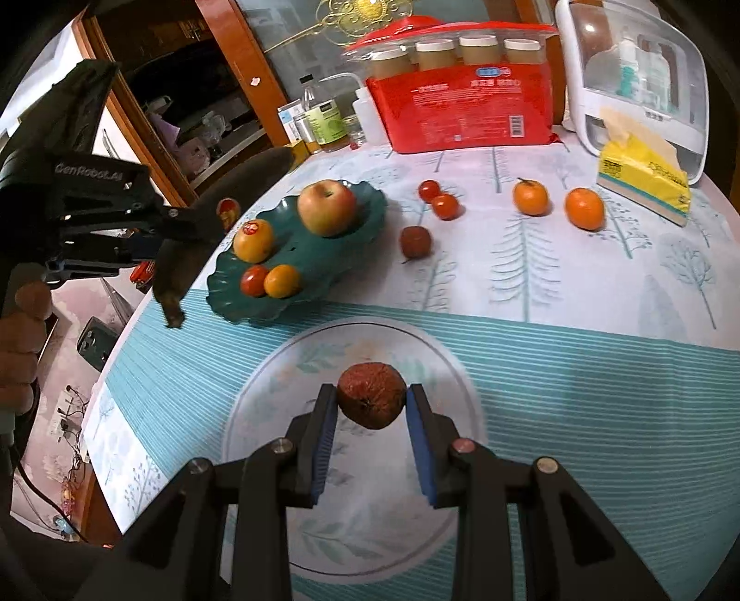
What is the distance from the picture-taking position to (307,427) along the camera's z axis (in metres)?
0.08

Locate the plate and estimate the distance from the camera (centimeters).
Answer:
[361, 222], 30.9 centimeters

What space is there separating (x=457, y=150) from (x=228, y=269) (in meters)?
0.39

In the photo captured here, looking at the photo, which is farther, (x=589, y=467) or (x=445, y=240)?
(x=445, y=240)

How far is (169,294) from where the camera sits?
0.12 metres

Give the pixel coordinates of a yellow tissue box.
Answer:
[645, 178]

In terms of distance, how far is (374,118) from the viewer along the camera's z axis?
0.45 metres

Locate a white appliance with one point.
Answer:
[634, 70]

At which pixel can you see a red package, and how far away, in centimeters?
(467, 109), 31.6 centimeters

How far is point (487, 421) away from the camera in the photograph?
0.503 feet

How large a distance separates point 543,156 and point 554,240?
0.21 m

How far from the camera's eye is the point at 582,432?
12.5cm

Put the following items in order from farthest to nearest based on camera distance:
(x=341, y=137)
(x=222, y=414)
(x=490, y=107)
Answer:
(x=341, y=137)
(x=490, y=107)
(x=222, y=414)

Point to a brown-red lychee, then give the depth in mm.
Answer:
(371, 395), 109 mm

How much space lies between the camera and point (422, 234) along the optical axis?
0.780ft

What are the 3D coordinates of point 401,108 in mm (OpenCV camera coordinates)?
(45, -316, 339)

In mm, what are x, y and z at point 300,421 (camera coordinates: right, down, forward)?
(-24, 35, 90)

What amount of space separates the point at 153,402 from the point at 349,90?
0.67 m

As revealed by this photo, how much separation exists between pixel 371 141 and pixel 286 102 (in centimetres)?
31.4

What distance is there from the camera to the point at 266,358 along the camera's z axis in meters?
0.24

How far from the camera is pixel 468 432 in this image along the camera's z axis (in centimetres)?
15.4
